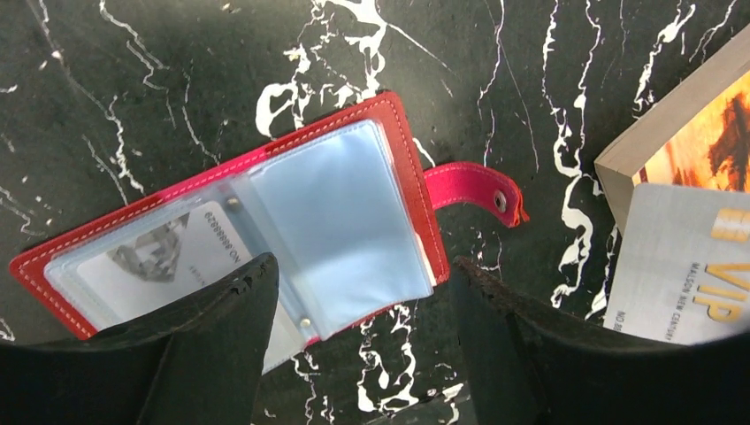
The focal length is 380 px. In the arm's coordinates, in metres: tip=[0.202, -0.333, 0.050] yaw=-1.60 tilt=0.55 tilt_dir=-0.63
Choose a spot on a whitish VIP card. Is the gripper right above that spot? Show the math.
Whitish VIP card: at (175, 258)
Where the gripper would land: (347, 238)
Offset right in the picture ≈ -0.068 m
Offset up in the picture ≈ 0.003 m
Picture right, in the arm's axes = (cos(yaw), sin(yaw)) = (cos(-1.60), sin(-1.60)) = (-0.029, -1.000)
Picture up, in the arm's axes = (-sin(yaw), cos(yaw)) = (1.000, -0.029)
Move = offset right · picture right + offset up · picture up = -0.068 · (-0.029, -1.000) + 0.003 · (1.000, -0.029) = (0.005, 0.068) m
Target = tip + move = (0.202, -0.333) + (0.005, 0.068) = (0.207, -0.265) m
Length of the move = √(0.005² + 0.068²) = 0.068 m
Lined up (within 0.02 m)? 0.068 ≥ 0.02, so no
